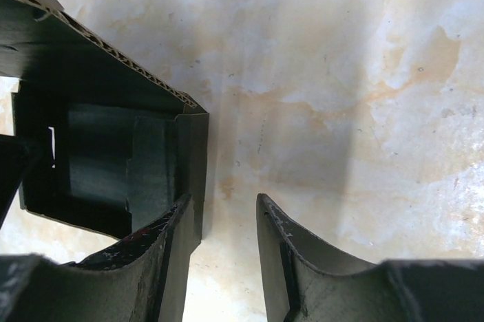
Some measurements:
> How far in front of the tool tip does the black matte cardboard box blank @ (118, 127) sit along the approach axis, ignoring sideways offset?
Around 60 mm
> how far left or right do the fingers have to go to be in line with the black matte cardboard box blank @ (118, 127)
Left: 71 mm
